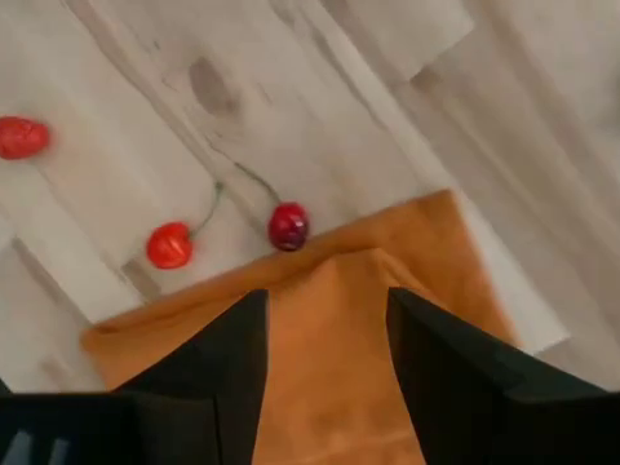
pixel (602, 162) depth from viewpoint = 0.184 m
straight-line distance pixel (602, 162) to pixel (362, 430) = 0.179 m
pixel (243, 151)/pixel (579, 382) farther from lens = pixel (243, 151)
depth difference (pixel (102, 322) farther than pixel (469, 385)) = 0.184 m
